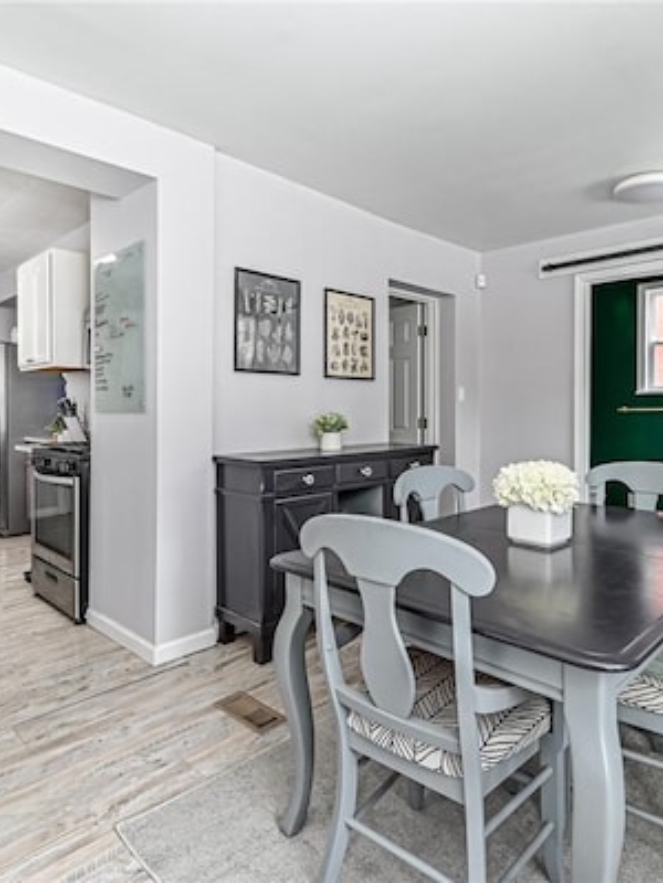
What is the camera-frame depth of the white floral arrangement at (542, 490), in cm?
184.6
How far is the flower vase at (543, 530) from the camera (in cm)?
187.4
